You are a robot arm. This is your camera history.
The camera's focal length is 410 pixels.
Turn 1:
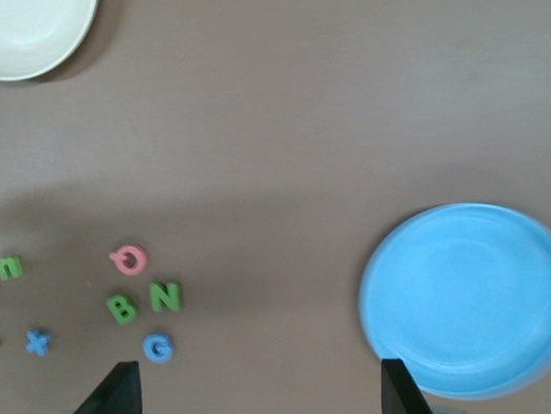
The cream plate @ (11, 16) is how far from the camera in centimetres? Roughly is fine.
42 centimetres
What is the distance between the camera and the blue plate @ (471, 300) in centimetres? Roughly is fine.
40 centimetres
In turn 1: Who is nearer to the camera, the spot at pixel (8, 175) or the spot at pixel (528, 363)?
the spot at pixel (528, 363)
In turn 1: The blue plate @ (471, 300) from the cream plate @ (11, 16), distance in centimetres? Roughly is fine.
54 centimetres
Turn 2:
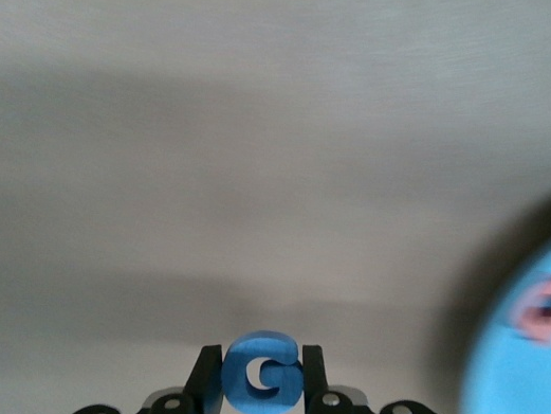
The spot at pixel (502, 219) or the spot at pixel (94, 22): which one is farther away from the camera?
the spot at pixel (502, 219)
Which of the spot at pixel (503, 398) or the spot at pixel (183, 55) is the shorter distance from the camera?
the spot at pixel (183, 55)
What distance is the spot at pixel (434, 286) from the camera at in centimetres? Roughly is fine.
19 centimetres
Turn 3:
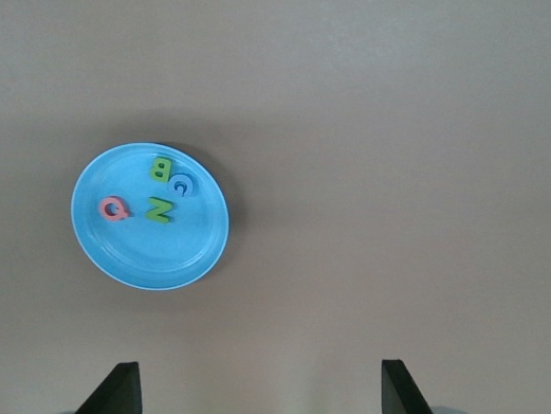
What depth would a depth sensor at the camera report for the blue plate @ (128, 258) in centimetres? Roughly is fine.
56 centimetres
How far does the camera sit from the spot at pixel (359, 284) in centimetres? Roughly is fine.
57 centimetres
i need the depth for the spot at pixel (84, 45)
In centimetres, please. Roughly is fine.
49 centimetres
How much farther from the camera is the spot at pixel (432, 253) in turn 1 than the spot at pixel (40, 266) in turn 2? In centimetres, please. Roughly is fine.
22 centimetres
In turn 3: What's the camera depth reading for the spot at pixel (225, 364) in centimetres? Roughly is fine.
62 centimetres
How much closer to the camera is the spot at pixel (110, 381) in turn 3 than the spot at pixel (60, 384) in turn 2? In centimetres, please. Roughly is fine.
7 centimetres
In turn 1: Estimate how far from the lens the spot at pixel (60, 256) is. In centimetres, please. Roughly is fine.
46 centimetres
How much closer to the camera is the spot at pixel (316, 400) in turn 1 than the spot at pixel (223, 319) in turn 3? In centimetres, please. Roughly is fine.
15 centimetres
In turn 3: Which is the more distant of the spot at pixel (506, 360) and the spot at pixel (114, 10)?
the spot at pixel (506, 360)
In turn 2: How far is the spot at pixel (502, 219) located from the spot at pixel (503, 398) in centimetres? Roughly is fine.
10 centimetres
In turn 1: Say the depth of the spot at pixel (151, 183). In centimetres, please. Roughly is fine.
44 centimetres
